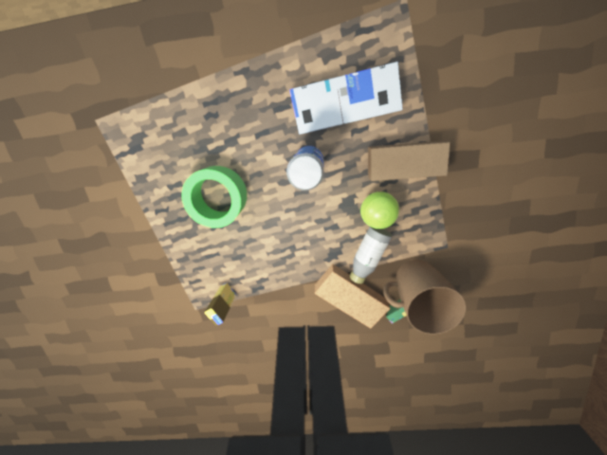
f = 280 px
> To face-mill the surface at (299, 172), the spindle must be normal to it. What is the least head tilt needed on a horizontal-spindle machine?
About 90°
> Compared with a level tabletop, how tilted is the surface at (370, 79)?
About 0°
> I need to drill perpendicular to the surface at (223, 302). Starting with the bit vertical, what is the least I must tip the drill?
About 90°
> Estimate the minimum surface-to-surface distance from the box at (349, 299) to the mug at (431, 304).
About 31 mm
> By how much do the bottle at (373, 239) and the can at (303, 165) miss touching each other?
About 141 mm
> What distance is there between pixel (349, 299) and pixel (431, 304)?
About 161 mm
